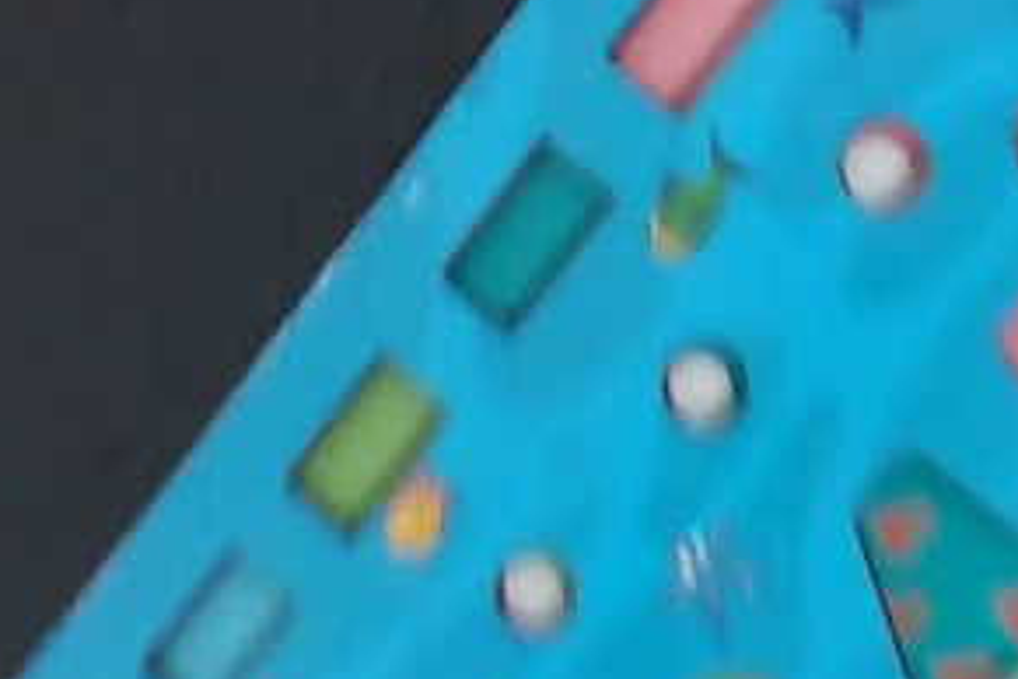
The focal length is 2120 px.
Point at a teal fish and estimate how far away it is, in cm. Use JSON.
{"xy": [690, 204], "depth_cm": 28.2}
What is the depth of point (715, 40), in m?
0.28
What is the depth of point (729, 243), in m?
0.28
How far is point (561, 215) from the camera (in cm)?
28.6
